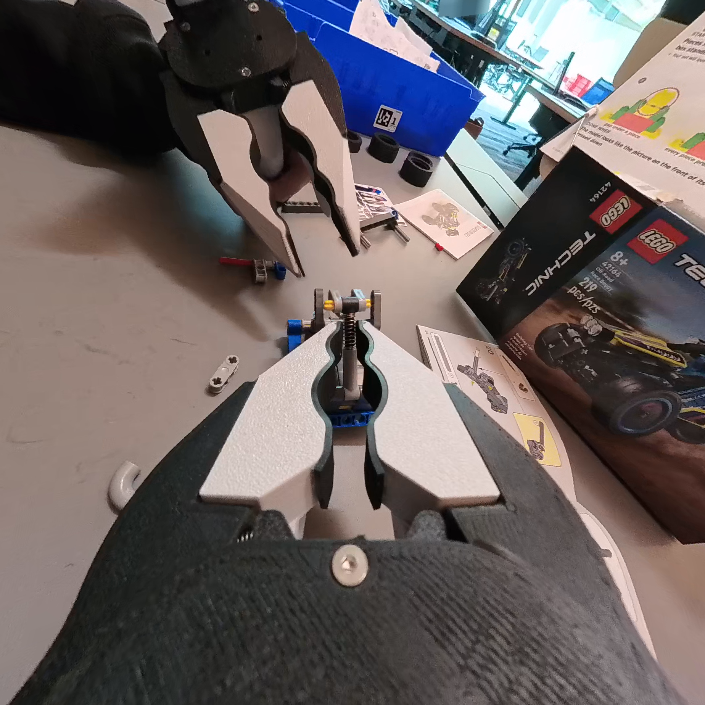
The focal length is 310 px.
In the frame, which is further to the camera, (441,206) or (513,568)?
(441,206)

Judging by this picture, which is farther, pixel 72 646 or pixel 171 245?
pixel 171 245

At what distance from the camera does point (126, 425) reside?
14.7 cm

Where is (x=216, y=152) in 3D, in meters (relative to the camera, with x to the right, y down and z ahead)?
(-0.075, -0.111, 0.169)

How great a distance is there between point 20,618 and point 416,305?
281mm

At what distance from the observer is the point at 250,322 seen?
20.7 cm

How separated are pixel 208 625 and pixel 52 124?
36.8 cm

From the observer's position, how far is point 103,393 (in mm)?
151

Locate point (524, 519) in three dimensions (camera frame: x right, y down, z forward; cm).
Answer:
(3.3, 3.2, 6.0)

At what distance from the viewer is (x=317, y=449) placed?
0.074 meters

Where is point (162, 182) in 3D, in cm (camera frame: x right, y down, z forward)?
(-16.1, -14.4, 25.7)

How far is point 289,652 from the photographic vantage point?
41mm

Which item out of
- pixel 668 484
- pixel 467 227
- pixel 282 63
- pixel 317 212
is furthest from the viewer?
pixel 467 227

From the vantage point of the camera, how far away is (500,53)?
247.1 cm

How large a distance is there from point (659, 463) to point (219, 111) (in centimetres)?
36.3

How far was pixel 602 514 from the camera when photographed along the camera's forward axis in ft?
0.717

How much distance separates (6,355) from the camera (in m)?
0.145

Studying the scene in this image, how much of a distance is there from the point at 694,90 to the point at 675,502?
0.377m

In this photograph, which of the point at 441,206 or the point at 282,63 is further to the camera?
the point at 441,206

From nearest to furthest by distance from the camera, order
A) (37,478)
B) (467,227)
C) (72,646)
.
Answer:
(72,646) → (37,478) → (467,227)

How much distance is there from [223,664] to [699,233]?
0.275m

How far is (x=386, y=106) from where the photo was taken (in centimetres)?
46.3

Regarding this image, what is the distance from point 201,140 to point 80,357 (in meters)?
0.133
